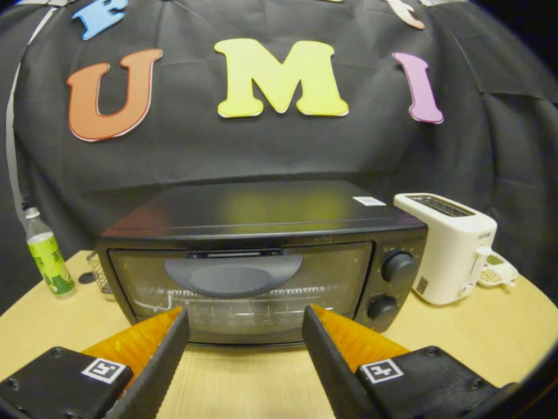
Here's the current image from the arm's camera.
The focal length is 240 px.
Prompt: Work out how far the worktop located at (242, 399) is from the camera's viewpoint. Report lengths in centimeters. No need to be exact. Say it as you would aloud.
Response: eighteen centimetres

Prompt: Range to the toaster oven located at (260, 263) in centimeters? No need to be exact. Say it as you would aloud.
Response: twenty centimetres

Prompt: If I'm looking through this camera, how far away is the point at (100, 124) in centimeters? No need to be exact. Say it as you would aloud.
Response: forty-six centimetres

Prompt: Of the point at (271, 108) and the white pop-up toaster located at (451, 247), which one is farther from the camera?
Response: the point at (271, 108)

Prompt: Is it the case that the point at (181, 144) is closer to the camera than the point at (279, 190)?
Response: nope

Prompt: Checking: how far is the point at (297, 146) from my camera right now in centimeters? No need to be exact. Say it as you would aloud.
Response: fifty-seven centimetres

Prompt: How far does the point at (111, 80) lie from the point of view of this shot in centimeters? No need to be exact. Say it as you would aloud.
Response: forty-four centimetres

